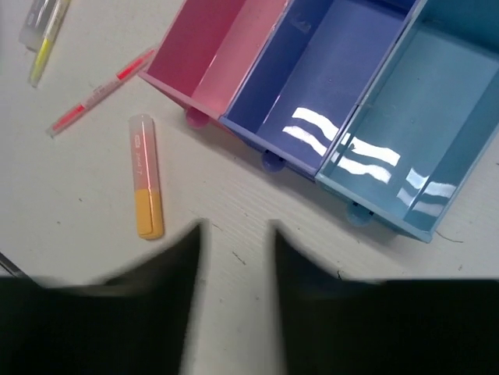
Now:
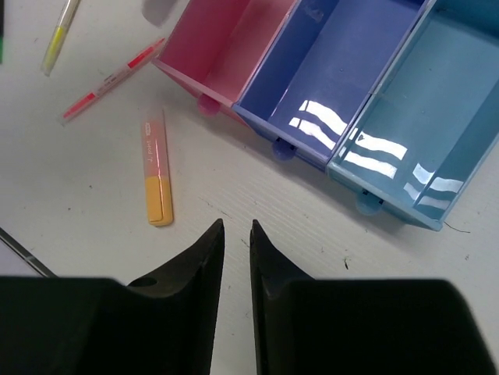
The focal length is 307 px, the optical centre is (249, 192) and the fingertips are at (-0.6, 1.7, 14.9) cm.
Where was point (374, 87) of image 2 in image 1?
[361, 98]
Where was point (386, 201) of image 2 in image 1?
[375, 213]
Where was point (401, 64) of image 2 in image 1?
[388, 75]
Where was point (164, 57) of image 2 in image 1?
[152, 71]
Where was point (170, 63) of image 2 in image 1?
[158, 77]
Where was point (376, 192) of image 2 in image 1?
[364, 204]
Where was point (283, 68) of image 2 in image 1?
[271, 79]
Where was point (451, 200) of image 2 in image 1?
[444, 206]
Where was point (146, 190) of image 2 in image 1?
[136, 203]
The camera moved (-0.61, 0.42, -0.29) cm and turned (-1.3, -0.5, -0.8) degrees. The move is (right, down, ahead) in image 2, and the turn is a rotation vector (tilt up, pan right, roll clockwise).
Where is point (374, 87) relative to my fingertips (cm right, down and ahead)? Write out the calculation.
Same point in image 1: (361, 98)
Lens distortion: small
Without the rotation = (361, 98) rotated by (1.3, 0.5, 0.8) degrees = (366, 92)
Shift in x = 366 − 374 = -8 px, too small to triangulate
Depth by eye ≈ 18.8 cm
Right of the camera = (x − centre x) × depth ÷ focal length = (374 − 249) × 18.8 ÷ 307 = 7.7 cm
Down from the camera = (y − centre y) × depth ÷ focal length = (87 − 192) × 18.8 ÷ 307 = -6.4 cm
Offset = (right, down, depth) − fingertips = (7.7, -6.4, 18.8) − (-0.6, 1.7, 14.9) = (8.3, -8.1, 3.9) cm
Between the fingers? no
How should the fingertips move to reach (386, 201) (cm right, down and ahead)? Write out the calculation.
Same point in image 1: (375, 213)
Lens distortion: small
Without the rotation = (375, 213) rotated by (1.3, 0.5, 0.8) degrees = (378, 208)
Shift in x = 378 − 386 = -8 px, too small to triangulate
Depth by eye ≈ 18.3 cm
Right of the camera = (x − centre x) × depth ÷ focal length = (386 − 249) × 18.3 ÷ 307 = 8.2 cm
Down from the camera = (y − centre y) × depth ÷ focal length = (201 − 192) × 18.3 ÷ 307 = 0.5 cm
Offset = (right, down, depth) − fingertips = (8.2, 0.5, 18.3) − (-0.6, 1.7, 14.9) = (8.8, -1.2, 3.4) cm
Between the fingers? no
